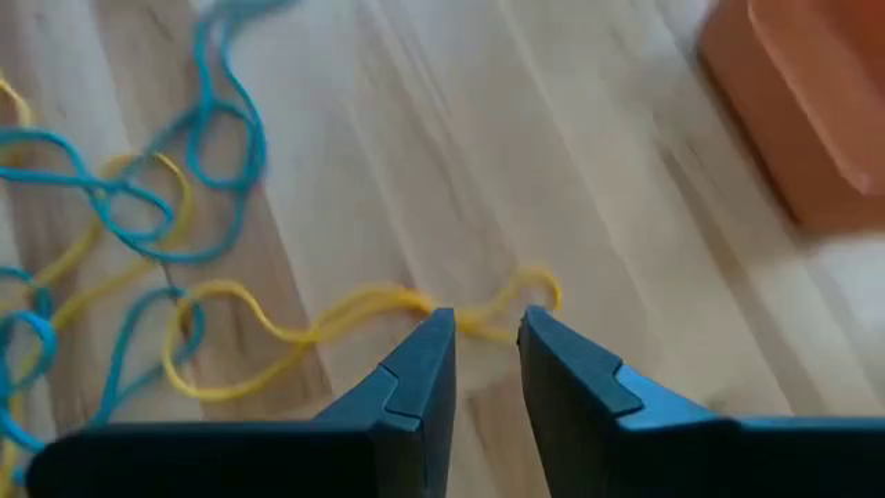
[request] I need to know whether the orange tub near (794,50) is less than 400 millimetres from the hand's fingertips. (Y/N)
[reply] Y
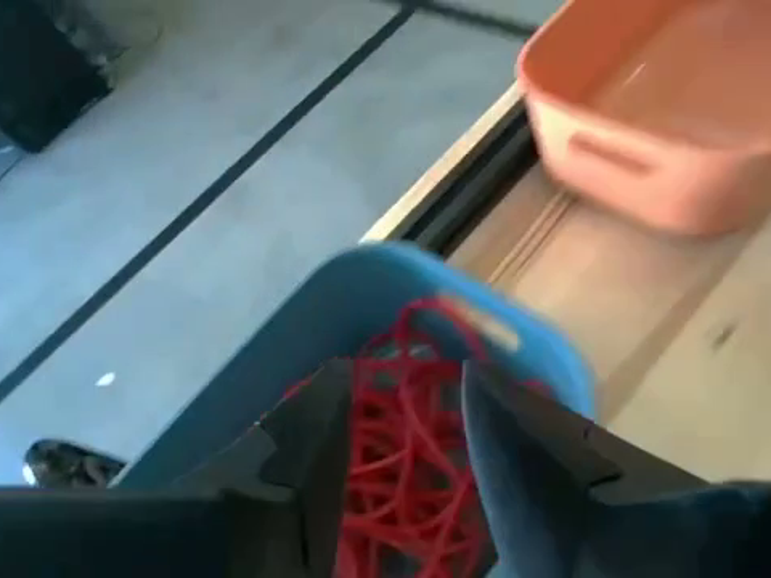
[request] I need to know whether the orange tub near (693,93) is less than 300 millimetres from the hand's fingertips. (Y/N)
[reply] Y
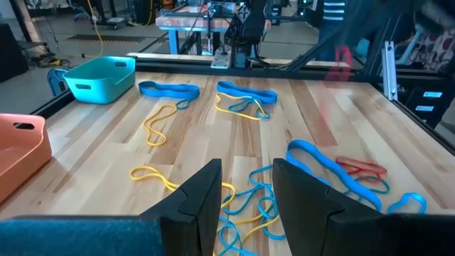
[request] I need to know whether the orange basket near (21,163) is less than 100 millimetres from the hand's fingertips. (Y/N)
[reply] N
